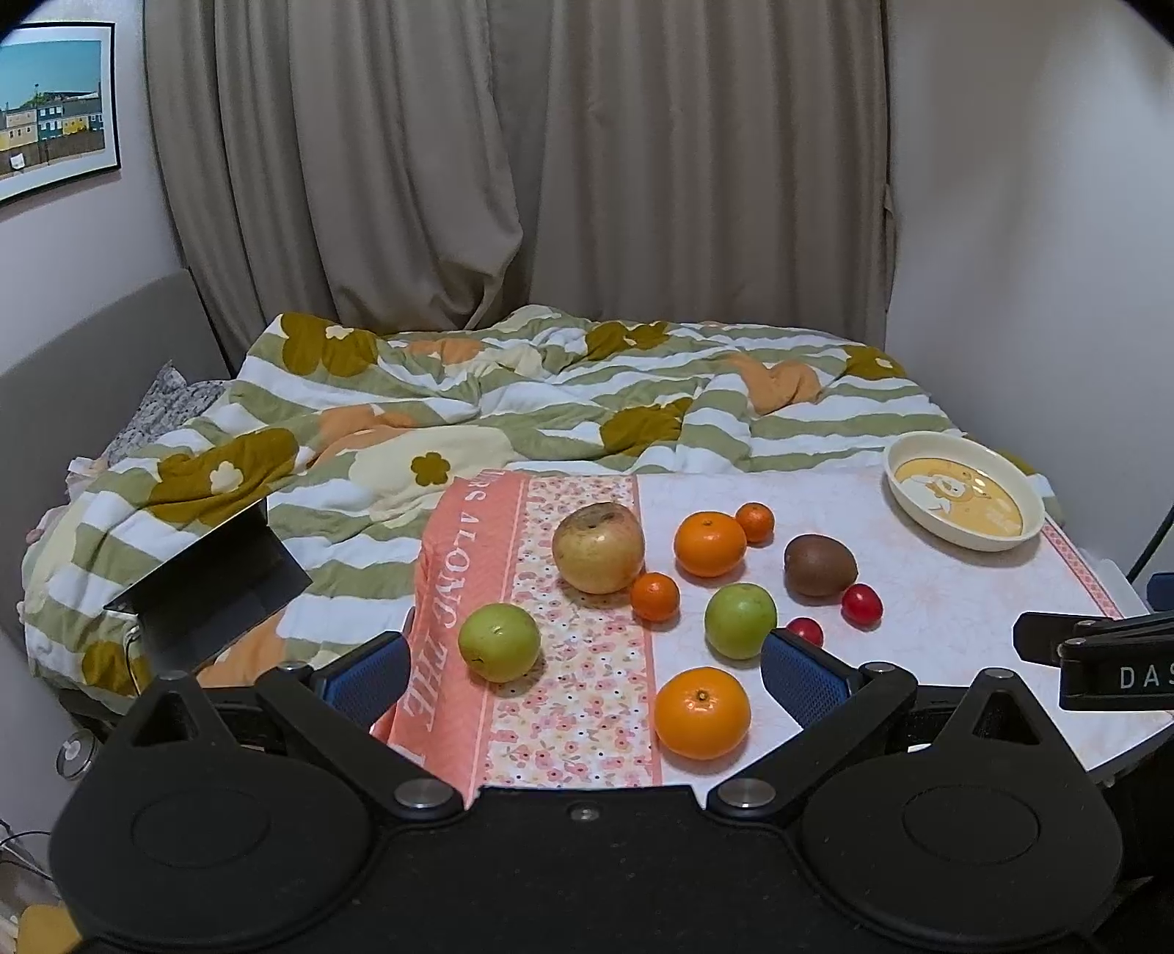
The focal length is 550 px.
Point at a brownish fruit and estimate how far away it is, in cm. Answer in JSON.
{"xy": [817, 564], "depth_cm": 39.9}
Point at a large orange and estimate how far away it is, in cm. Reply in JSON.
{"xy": [703, 707], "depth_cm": 29.7}
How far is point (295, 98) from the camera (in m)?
1.004
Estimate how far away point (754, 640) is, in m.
0.356
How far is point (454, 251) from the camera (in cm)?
131.4
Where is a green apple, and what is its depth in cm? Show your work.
Position in the image: (499, 643)
Opposite edges: (471, 613), (528, 670)
Span in pixels = sqrt((528 - 471)^2 + (670 - 613)^2) = 81 px
Actual span: about 5.4 cm
Distance = focal length * actual span / span in pixels = 550 * 5.4 / 81 = 36.7 cm
